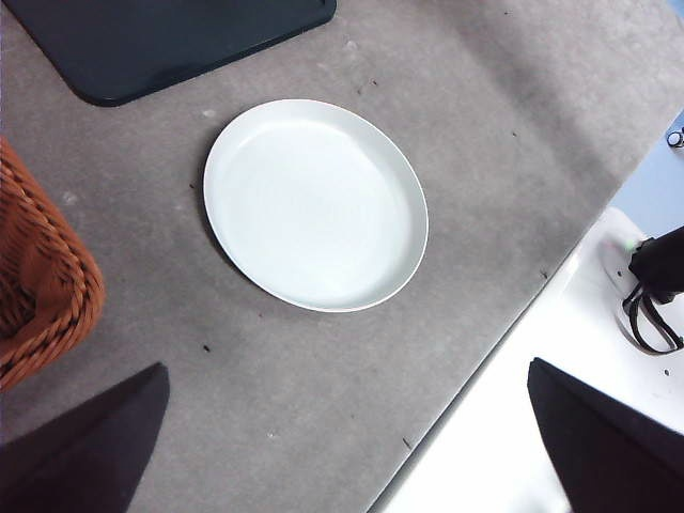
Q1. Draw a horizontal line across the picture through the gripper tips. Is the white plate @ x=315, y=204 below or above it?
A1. In the picture, the white plate @ x=315, y=204 is above the gripper tips.

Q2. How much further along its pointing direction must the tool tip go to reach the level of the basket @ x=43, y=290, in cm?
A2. Around 14.4 cm forward.

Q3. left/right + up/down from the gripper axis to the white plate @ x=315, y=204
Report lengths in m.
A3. It's 0.029 m left and 0.028 m down in the gripper's frame.

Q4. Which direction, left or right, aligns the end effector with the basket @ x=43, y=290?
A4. Easy: left.

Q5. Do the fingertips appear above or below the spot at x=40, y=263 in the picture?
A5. The fingertips appear below the spot at x=40, y=263 in the picture.

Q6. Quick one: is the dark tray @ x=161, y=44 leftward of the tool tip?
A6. yes

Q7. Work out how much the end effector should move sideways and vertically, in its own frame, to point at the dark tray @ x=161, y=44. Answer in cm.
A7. The alignment correction needed for the dark tray @ x=161, y=44 in the gripper's frame is 15.3 cm left and 9.4 cm up.

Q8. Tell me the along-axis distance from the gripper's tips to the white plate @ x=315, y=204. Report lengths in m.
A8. About 0.284 m along the axis.

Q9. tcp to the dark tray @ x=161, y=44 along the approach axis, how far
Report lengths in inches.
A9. 12.8 in in the pointing direction.

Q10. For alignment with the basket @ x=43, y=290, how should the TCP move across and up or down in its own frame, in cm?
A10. The sideways and vertical offset from the gripper's axis to the basket @ x=43, y=290 is 17.3 cm left and 4.2 cm down.

